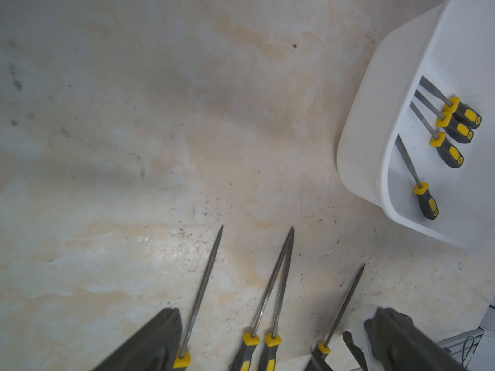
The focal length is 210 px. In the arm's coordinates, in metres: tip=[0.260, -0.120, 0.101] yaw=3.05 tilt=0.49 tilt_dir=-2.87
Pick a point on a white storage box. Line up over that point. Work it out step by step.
White storage box: pixel (461, 45)
Spot straight below the gripper: (221, 228)
Gap right in the image ~ 0.212 m
Gap up in the image ~ 0.138 m
Image right, in the arm's axes = (cos(yaw), sin(yaw)) = (cos(3.05), sin(3.05)) = (-0.996, 0.091)
Image up, in the arm's axes = (-sin(yaw), cos(yaw)) = (-0.091, -0.996)
Move = gap right * image right + gap up * image up = 0.212 * (-0.996, 0.091) + 0.138 * (-0.091, -0.996) = (-0.224, -0.118) m
New position = tip + move = (0.260, -0.120) + (-0.224, -0.118) = (0.036, -0.238) m
Distance to move = sqrt((-0.224)**2 + (-0.118)**2) = 0.253 m
Lined up to begin with (within 0.02 m)? 0.253 >= 0.02, so no
